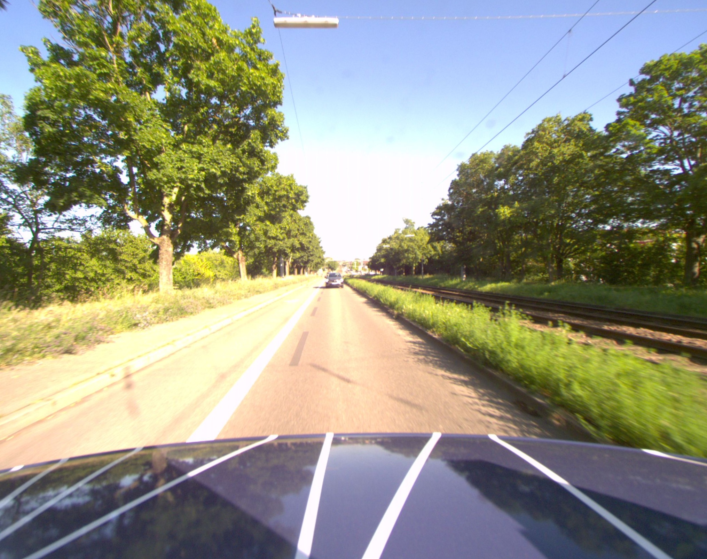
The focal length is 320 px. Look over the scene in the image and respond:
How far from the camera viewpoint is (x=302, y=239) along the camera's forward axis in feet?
111

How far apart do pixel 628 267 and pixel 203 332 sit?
1326 inches

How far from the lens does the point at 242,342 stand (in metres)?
7.86

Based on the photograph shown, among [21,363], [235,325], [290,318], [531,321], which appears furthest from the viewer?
[290,318]

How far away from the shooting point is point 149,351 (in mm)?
6382

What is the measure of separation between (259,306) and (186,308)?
485 cm

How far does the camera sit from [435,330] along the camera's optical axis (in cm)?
728

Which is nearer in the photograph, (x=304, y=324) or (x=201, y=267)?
(x=304, y=324)

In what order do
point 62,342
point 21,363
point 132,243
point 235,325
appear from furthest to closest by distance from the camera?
1. point 132,243
2. point 235,325
3. point 62,342
4. point 21,363

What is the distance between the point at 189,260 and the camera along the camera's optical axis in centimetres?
5720

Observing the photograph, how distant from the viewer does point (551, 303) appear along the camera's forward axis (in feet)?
48.8

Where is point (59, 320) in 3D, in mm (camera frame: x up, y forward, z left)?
(-926, 6721, 6718)

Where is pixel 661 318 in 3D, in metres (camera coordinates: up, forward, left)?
(-1.15, 10.13, -9.04)

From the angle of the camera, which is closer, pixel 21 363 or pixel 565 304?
pixel 21 363

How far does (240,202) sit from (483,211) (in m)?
22.6

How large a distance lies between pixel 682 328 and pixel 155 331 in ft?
46.1

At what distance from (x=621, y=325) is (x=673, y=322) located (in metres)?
2.39

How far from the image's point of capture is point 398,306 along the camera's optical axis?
36.7ft

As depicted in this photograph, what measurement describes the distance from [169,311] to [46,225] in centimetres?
785

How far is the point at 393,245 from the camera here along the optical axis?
265 feet

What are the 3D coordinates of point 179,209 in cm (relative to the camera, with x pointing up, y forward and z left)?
(307, 1341, 775)

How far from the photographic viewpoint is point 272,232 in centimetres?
2350

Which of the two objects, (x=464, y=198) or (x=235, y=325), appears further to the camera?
(x=464, y=198)
